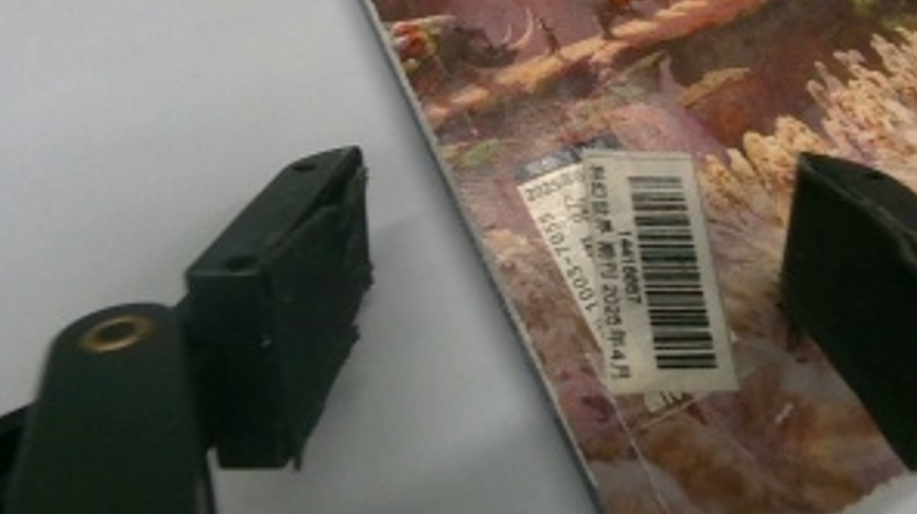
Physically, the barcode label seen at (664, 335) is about 4 cm in length.
